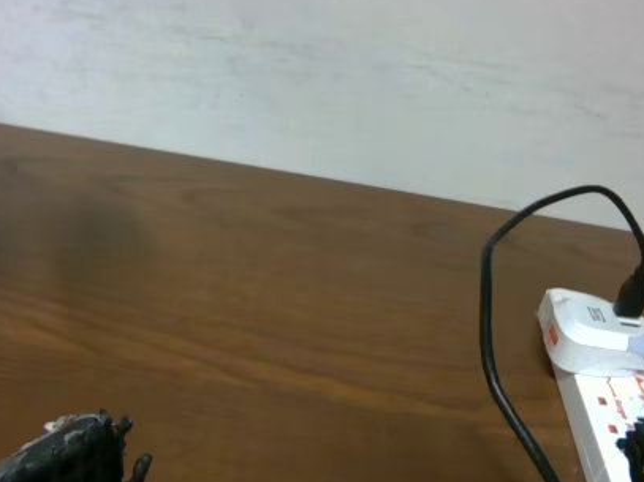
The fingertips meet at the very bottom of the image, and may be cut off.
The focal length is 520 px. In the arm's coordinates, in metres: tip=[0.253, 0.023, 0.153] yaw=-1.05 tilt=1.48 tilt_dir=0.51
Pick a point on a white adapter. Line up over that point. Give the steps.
White adapter: pixel (605, 348)
Where the gripper would land: below the image
Error right in the image ~ 0.164 m
Error up in the image ~ 0.196 m
Image right, in the arm's axes = (cos(yaw), sin(yaw)) = (cos(-1.05), sin(-1.05)) = (0.498, -0.867)
Image up, in the arm's axes = (-sin(yaw), cos(yaw)) = (0.867, 0.498)
Move = error right * image right + error up * image up = 0.164 * (0.498, -0.867) + 0.196 * (0.867, 0.498) = (0.252, -0.045) m
Goal = tip + move = (0.253, 0.023) + (0.252, -0.045) = (0.505, -0.022) m
Length of the move = sqrt(0.252**2 + (-0.045)**2) = 0.256 m
Already lined up (within 0.02 m)? 0.256 >= 0.02, so no
